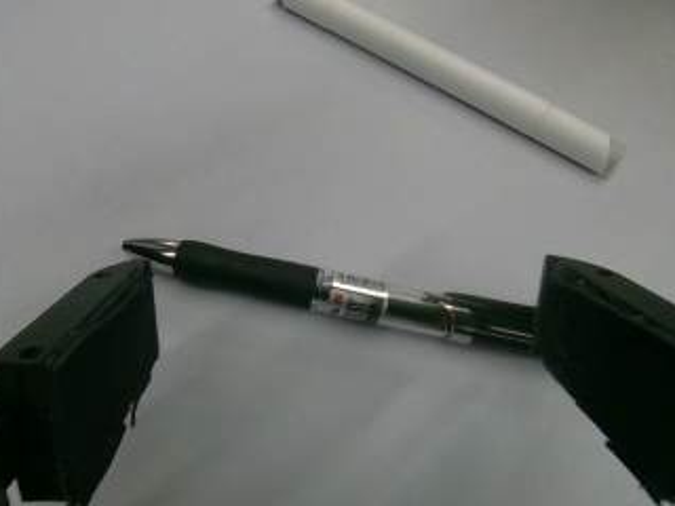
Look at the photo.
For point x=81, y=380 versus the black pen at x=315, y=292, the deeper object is the black pen at x=315, y=292.
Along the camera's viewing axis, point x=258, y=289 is 122 mm out.
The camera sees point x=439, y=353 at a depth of 127 mm.
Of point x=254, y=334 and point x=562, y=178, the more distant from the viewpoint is point x=562, y=178.
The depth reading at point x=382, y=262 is 137 mm.
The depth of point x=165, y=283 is 124 mm.
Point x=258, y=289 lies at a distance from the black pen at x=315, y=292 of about 15 mm.
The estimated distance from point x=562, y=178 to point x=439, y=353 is 82 mm.
